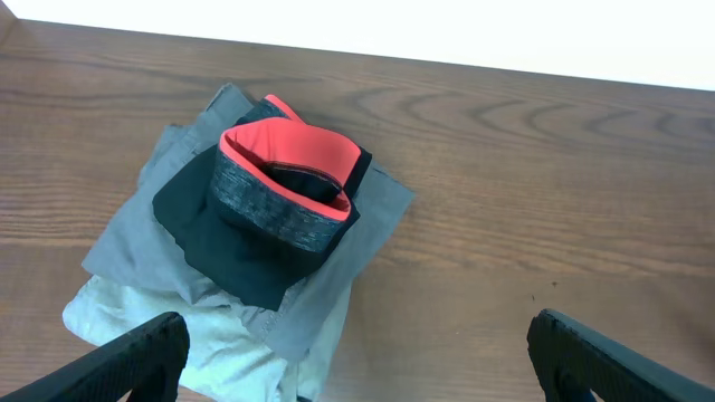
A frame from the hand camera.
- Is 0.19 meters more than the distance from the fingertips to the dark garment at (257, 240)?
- No
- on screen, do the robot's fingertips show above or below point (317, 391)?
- Above
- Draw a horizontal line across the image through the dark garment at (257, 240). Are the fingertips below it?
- Yes
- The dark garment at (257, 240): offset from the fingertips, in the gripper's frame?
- 0.095 meters left, then 0.108 meters down, then 0.214 meters forward
